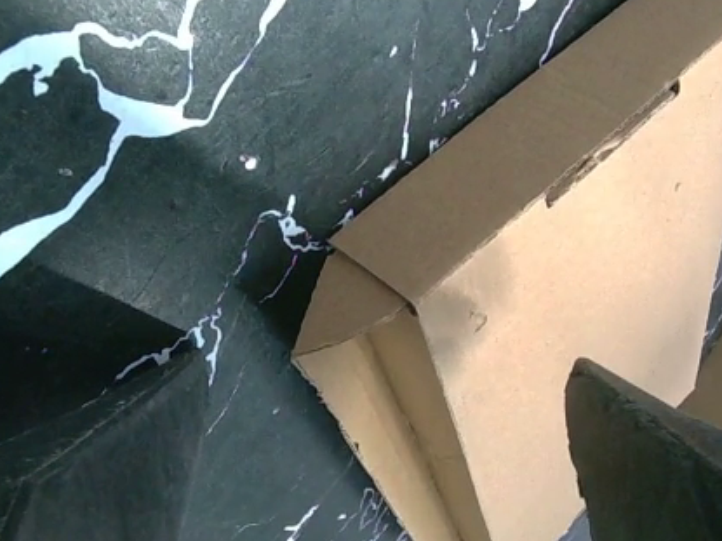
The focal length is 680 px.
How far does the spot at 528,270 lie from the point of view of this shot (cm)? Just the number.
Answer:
16.1
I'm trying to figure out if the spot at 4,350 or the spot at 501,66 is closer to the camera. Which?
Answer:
spot at 4,350
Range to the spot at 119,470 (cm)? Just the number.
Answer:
10.6
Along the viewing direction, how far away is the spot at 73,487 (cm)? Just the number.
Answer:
9.1
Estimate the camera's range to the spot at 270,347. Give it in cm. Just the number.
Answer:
16.4
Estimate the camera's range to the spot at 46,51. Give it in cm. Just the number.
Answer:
10.3
